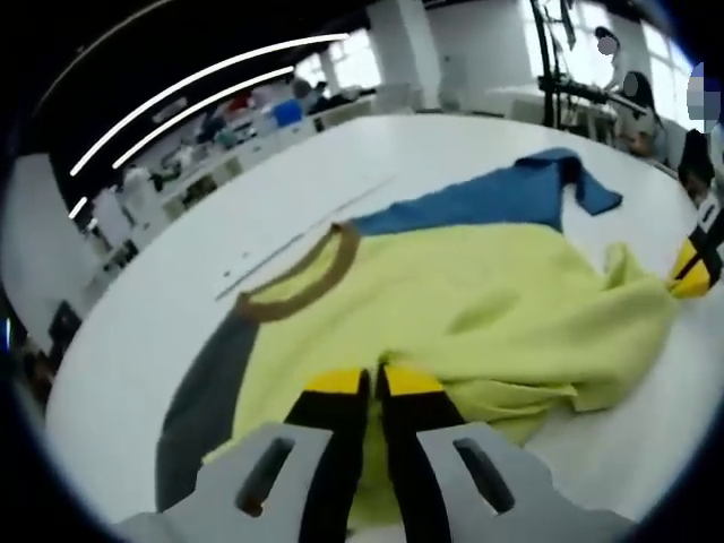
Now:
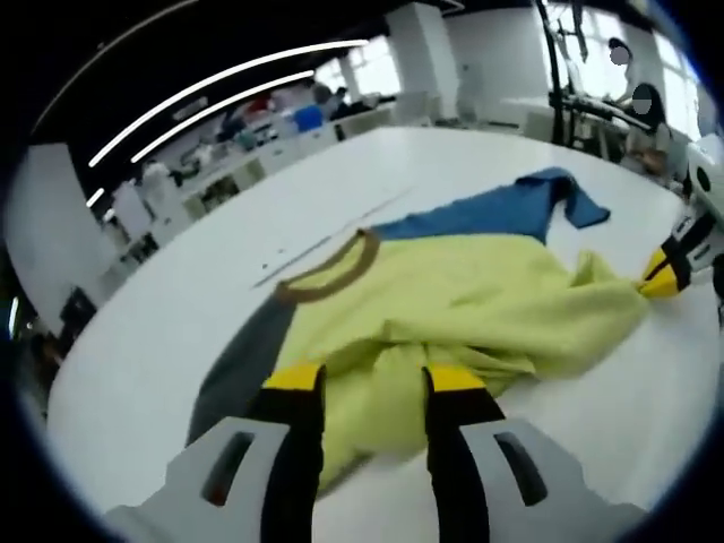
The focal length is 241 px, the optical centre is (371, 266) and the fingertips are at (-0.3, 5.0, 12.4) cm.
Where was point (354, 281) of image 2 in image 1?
[329, 290]
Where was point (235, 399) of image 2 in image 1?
[197, 436]
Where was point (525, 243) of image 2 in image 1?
[541, 233]
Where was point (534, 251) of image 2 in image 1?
[553, 243]
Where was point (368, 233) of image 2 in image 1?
[344, 228]
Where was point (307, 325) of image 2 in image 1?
[271, 350]
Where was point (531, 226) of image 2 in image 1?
[543, 214]
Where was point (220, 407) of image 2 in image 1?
[183, 444]
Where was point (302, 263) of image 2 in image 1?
[268, 268]
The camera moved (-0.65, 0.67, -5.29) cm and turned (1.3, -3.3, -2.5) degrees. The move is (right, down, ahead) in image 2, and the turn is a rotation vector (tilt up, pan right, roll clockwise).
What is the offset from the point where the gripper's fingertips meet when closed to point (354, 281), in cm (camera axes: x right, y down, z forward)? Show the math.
Same point in image 1: (329, 290)
Lens distortion: small
Corrected for the turn = (329, 290) rotated by (-1.3, 3.3, 2.5) degrees = (342, 294)
Parallax in y = 294 − 281 = 13 px
Pixels from centre = 294 − 266 = 28 px
Depth = (focal length × move down − pixels from centre × move ahead) ÷ parallax = (241 × 0.67 − 28 × (-5.29)) ÷ 13 = (161.47 − (-148.12)) ÷ 13 = 309.59 ÷ 13 = 23.8 cm
Right of the camera = (x − centre x) × depth ÷ focal length = (354 − 371) × 23.8 ÷ 241 = -1.7 cm
Down from the camera = (y − centre y) × depth ÷ focal length = (281 − 266) × 23.8 ÷ 241 = 1.5 cm
Offset = (right, down, depth) − fingertips = (-1.7, 1.5, 23.8) − (-0.3, 5.0, 12.4) = (-1.4, -3.5, 11.4) cm
If I closed now, would that point be between the fingertips? no
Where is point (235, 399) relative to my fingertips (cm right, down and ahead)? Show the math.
Same point in image 1: (197, 436)
Lens distortion: too large to triangulate
Depth by eye ≈ 15.9 cm
Right of the camera ≈ -11.6 cm
Down from the camera ≈ 11.4 cm
Offset = (right, down, depth) − fingertips = (-11.6, 11.4, 15.9) − (-0.3, 5.0, 12.4) = (-11.3, 6.4, 3.5) cm
If I closed now, would that point be between the fingertips? no
